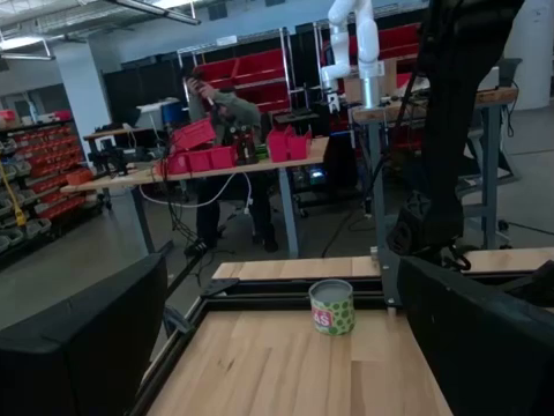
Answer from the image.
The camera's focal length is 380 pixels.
What is the fingertip distance to the green can near x=331, y=306, in cm? Use a full sentence.
=> Measured at the fingertips, my distance to the green can near x=331, y=306 is 44.7 cm.
